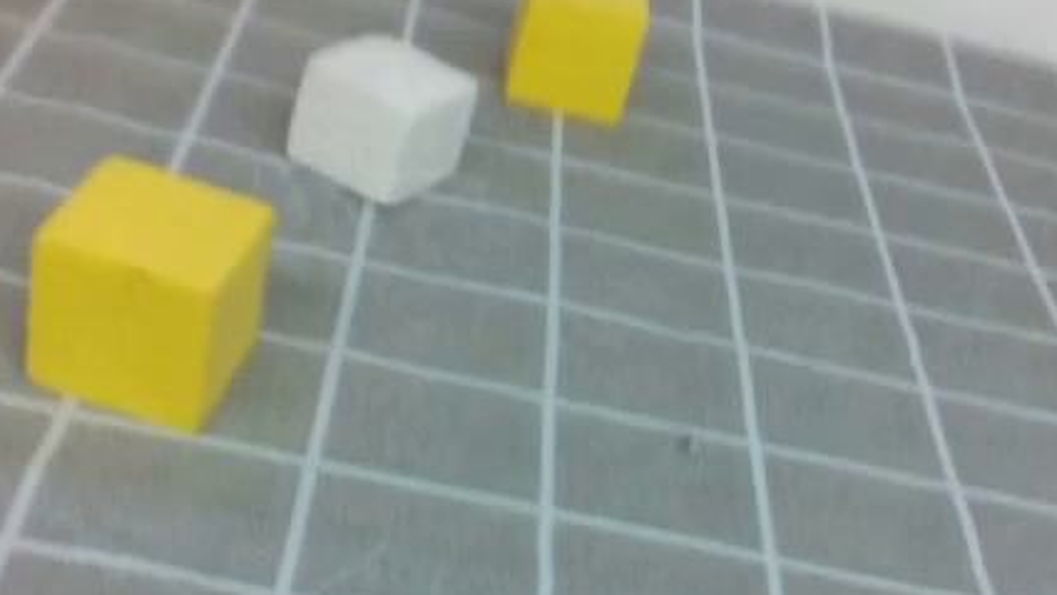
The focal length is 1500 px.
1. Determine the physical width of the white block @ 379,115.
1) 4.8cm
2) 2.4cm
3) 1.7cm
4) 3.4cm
1) 4.8cm
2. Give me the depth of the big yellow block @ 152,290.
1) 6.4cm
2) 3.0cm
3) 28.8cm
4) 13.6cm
3) 28.8cm
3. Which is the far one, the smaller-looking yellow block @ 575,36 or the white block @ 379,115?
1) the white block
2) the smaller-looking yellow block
2) the smaller-looking yellow block
